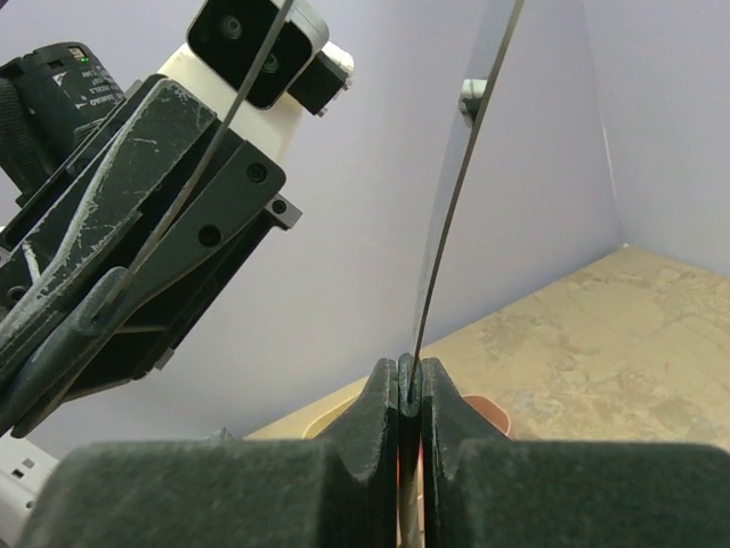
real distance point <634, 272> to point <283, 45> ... 69.6cm
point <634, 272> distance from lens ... 72.5cm
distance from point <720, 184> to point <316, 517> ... 73.6cm
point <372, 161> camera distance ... 71.3cm
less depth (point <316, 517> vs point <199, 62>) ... point <316, 517>
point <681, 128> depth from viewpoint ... 61.7cm
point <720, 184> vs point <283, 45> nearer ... point <283, 45>
